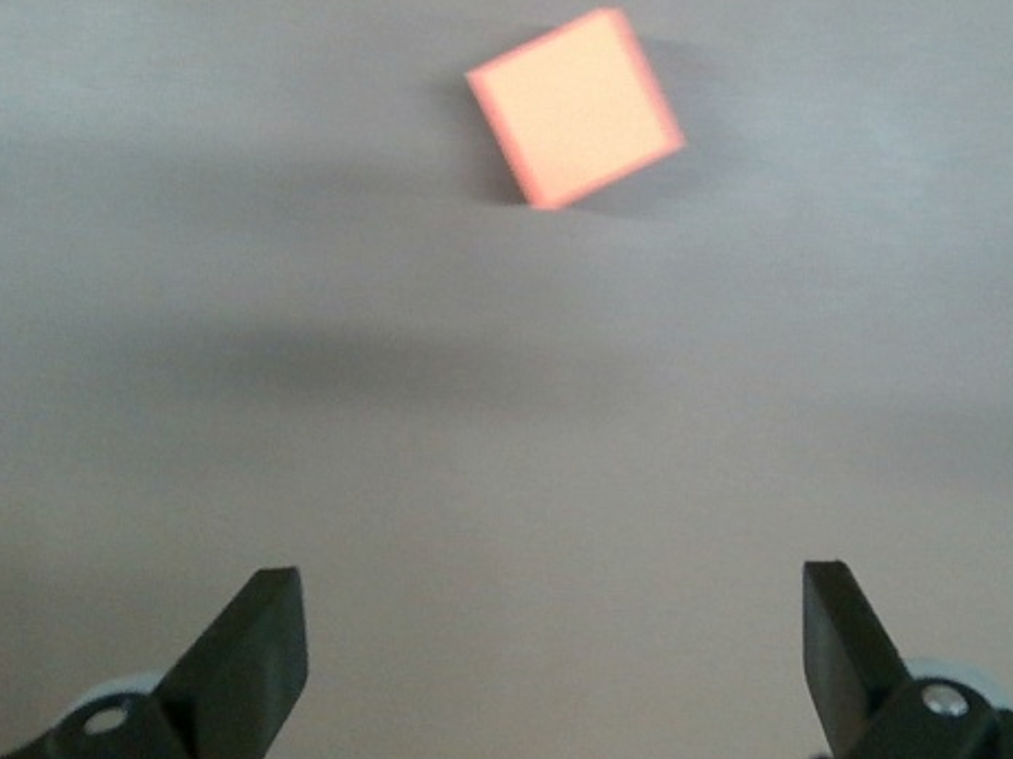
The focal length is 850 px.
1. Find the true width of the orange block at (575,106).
0.065m
